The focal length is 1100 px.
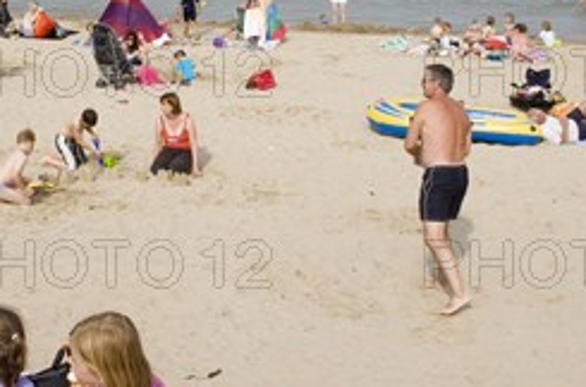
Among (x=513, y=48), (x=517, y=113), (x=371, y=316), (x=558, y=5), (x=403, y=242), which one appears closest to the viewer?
(x=371, y=316)

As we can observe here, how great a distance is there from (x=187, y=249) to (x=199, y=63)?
9261mm

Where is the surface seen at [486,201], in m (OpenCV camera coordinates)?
(1.89, 0.07, 11.09)

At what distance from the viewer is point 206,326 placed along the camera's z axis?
789cm

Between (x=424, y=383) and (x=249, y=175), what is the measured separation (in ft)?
15.8

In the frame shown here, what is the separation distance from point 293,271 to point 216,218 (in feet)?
4.74

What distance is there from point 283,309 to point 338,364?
964mm

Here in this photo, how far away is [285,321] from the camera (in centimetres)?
805

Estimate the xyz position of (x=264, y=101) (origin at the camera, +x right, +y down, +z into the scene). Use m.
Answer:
(-0.41, -1.29, 15.31)

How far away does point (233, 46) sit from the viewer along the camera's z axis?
65.6ft

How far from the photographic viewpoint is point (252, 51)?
19486 millimetres

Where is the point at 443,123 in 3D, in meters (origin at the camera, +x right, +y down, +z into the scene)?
(1.08, -0.52, 8.08)

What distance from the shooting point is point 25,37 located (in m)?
20.2

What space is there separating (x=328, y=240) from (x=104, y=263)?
2.06 metres

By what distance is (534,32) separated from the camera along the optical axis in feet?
82.8

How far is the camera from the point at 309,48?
66.4 feet

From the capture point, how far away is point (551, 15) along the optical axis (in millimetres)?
28618

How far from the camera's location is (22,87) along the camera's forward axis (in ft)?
51.4

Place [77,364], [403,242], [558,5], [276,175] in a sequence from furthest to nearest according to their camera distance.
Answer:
1. [558,5]
2. [276,175]
3. [403,242]
4. [77,364]

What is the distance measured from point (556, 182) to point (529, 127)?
1.60m

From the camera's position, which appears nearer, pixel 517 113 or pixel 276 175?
pixel 276 175

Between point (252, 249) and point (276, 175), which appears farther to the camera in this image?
point (276, 175)

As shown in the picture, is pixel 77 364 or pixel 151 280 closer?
pixel 77 364
